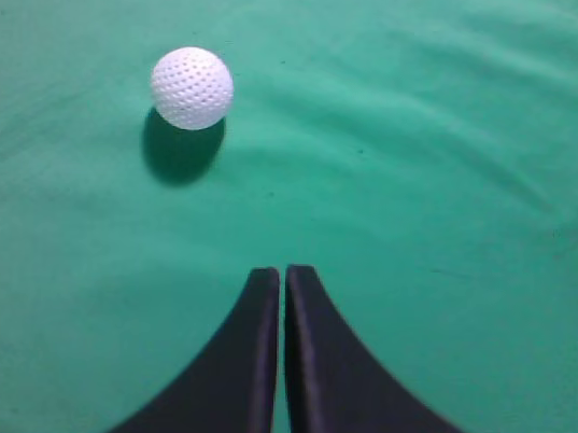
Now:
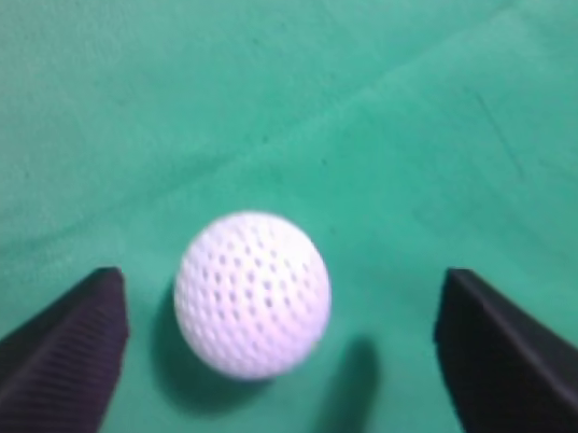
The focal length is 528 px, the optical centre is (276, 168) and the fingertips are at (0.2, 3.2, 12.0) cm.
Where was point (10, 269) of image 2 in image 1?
[58, 114]
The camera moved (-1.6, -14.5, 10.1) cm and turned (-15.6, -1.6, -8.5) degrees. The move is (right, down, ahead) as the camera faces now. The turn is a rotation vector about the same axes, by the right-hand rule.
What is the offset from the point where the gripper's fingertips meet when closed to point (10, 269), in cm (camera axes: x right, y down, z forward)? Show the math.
In image 1: (58, 114)
Lens distortion: small
With the camera's turn undone = (58, 114) rotated by (15.6, 1.6, 8.5) degrees = (81, -71)
Disparity in y = -71 − 269 = -340 px
Pixels from centre = -71 − 168 = -239 px
Depth = (focal length × move down − pixels from centre × move ahead) ÷ disparity = (528 × (-14.5) − (-239) × 10.1) ÷ (-340) = (-7656 − (-2413.9)) ÷ (-340) = -5242.1 ÷ (-340) = 15.4 cm
Right of the camera = (x − centre x) × depth ÷ focal length = (10 − 276) × 15.4 ÷ 528 = -7.8 cm
Down from the camera = (y − centre y) × depth ÷ focal length = (269 − 168) × 15.4 ÷ 528 = 2.9 cm
Offset = (right, down, depth) − fingertips = (-7.8, 2.9, 15.4) − (0.2, 3.2, 12.0) = (-8.0, -0.3, 3.4) cm
Between the fingers? no
